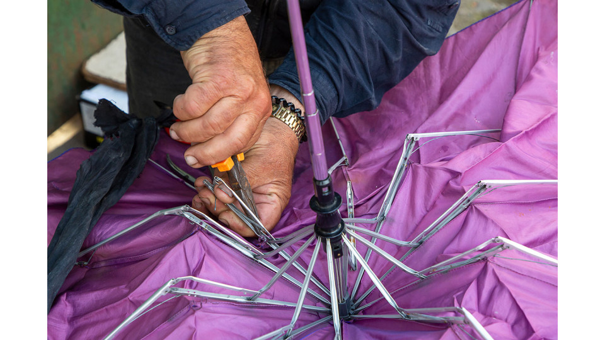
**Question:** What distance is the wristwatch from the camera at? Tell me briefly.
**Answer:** Estimated at 911 millimetres.

